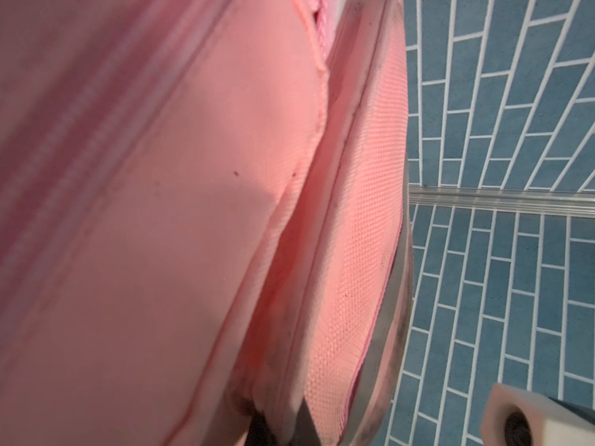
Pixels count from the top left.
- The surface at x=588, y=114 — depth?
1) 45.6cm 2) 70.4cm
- 1) 45.6cm
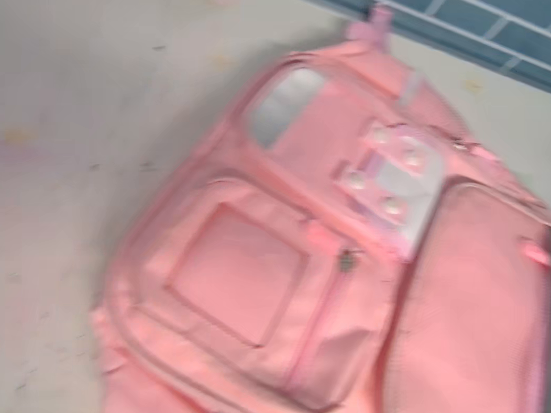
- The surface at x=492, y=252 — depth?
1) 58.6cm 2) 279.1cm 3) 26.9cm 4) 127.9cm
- 3) 26.9cm
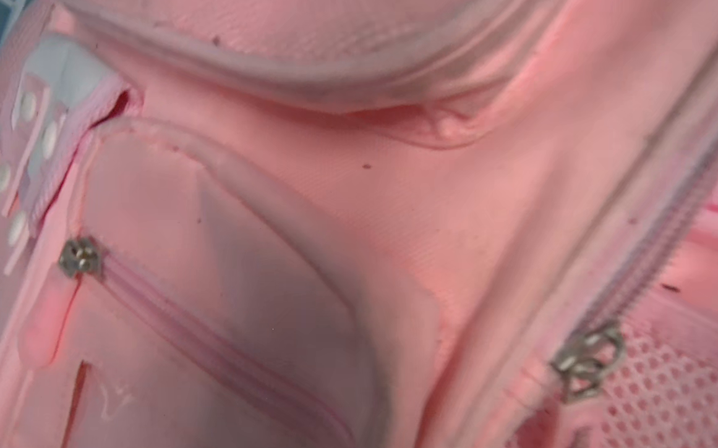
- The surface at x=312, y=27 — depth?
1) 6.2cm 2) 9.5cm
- 2) 9.5cm
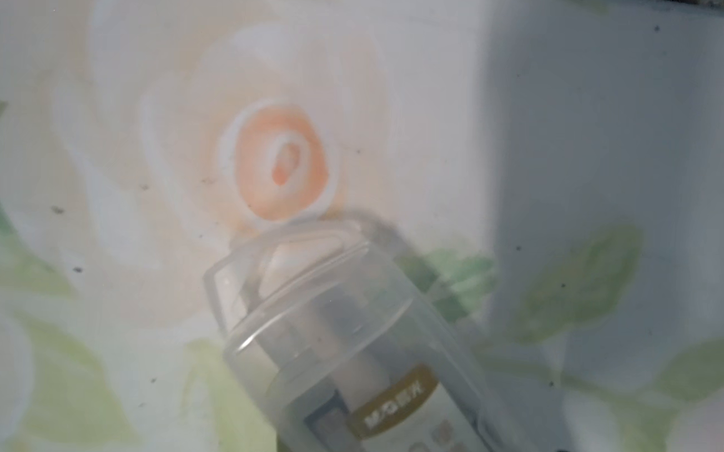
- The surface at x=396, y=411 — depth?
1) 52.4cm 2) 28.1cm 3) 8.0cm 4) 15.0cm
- 3) 8.0cm
